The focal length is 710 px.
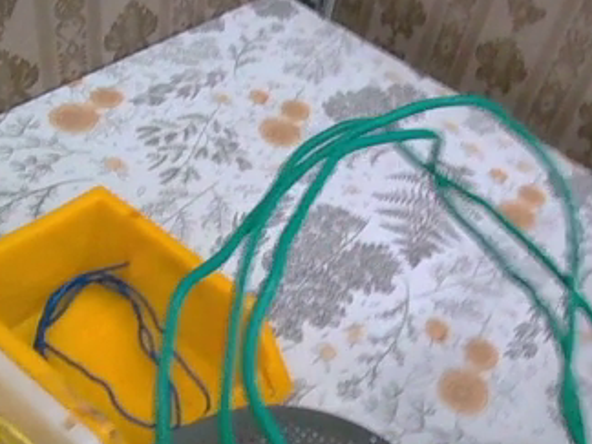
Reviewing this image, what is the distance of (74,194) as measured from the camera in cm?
58.8

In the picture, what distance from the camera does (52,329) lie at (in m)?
0.492

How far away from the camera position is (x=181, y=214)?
23.30 inches

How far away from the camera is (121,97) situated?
682mm

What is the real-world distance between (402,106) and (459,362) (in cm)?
32.2

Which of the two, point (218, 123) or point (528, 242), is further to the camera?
point (218, 123)

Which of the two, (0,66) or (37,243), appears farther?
(0,66)

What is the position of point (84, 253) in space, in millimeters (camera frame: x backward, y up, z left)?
(-500, -21, 140)

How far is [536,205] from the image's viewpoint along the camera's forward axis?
0.680 meters

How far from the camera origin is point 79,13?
2.134ft

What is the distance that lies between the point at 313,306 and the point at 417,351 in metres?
0.087

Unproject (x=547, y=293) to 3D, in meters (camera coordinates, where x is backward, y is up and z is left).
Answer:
(-0.599, -0.062, -0.219)

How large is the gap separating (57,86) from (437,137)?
35.7 cm

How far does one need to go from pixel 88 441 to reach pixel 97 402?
9.4 cm

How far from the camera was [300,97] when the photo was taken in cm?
73.3

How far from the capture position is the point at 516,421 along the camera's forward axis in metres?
0.503

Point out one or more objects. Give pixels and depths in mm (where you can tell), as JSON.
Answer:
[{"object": "green cable", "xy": [528, 207]}, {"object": "yellow bin", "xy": [17, 274], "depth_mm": 459}]

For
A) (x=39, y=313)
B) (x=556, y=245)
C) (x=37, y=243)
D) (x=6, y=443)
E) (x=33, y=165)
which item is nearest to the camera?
(x=6, y=443)
